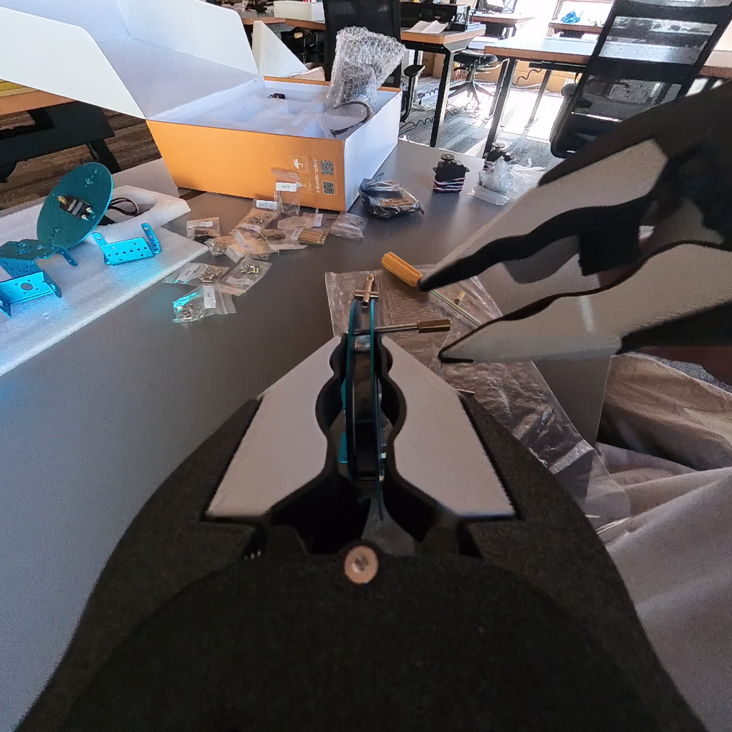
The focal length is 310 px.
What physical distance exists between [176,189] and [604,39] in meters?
2.088

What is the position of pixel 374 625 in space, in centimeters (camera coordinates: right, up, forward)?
(0.1, -3.8, 4.5)

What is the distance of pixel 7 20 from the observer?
0.376 metres

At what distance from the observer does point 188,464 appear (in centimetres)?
7.3

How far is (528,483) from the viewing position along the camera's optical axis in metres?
0.069

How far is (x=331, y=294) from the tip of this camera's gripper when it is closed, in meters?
0.192

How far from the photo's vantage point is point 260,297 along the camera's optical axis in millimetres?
326

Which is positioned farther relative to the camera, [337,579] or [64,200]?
[64,200]

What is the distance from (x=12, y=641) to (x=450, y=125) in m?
4.176

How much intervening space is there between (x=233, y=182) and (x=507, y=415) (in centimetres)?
48.2

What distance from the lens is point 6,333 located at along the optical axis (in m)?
0.280

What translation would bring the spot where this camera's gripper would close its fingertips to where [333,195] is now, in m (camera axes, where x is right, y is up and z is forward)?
(-0.044, 0.220, 0.271)

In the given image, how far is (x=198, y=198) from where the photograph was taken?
1.524ft

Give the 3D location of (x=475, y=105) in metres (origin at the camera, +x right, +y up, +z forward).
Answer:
(1.283, 3.035, 3.582)

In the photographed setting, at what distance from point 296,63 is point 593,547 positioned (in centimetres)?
350.9

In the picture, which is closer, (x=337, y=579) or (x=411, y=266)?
(x=337, y=579)

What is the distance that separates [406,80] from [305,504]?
2843 mm

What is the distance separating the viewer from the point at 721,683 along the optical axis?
0.423 ft

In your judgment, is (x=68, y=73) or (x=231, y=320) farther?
(x=68, y=73)

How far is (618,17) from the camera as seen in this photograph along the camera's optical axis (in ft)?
4.431

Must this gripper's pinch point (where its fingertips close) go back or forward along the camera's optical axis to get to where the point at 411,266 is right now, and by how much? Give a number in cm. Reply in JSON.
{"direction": "forward", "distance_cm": 18.7}

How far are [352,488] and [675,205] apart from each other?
217mm

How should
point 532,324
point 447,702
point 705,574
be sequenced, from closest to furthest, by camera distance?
point 447,702 → point 532,324 → point 705,574

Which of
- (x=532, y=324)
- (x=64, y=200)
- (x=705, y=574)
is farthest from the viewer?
(x=64, y=200)

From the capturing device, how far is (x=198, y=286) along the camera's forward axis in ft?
1.096

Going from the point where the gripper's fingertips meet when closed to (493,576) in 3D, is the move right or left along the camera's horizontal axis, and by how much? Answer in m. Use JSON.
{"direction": "right", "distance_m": 0.021}

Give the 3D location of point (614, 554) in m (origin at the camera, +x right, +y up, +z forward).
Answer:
(0.145, -0.110, 0.179)
